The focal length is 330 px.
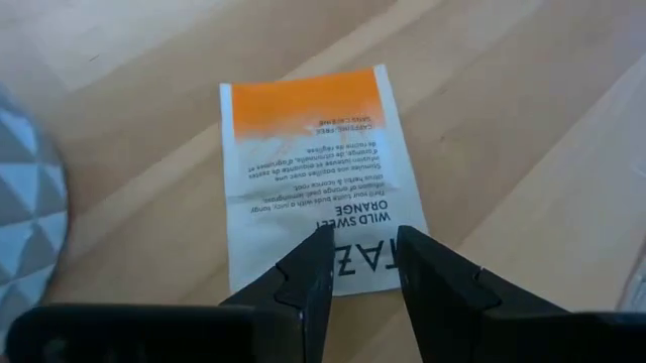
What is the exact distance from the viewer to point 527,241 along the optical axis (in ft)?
0.36

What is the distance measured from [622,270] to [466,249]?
0.05 meters

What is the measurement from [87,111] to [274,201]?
0.255 feet

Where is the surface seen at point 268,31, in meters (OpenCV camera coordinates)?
(-0.024, -0.064, 0.136)

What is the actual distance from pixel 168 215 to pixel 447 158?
9.9 cm

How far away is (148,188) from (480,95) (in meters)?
0.13

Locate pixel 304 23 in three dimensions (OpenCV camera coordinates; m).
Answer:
(-0.009, -0.069, 0.139)

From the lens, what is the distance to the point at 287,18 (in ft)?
0.46

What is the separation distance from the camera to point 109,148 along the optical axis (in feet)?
0.37

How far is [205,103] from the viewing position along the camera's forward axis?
12.2 cm

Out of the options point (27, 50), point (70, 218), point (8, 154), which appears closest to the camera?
point (8, 154)

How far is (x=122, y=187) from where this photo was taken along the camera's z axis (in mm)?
109

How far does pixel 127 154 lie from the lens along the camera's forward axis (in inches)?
4.44

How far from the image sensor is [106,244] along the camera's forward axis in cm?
10.2

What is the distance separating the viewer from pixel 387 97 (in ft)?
0.42

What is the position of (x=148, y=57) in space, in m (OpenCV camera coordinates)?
(-0.070, -0.050, 0.128)

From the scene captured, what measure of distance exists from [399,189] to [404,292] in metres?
0.04

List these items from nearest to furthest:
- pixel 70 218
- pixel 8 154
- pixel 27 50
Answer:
pixel 8 154 < pixel 70 218 < pixel 27 50

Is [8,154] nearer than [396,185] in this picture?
Yes

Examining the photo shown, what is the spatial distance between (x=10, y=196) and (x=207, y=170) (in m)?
0.05

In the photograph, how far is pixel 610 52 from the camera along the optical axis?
0.468 ft

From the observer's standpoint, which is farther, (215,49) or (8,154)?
(215,49)
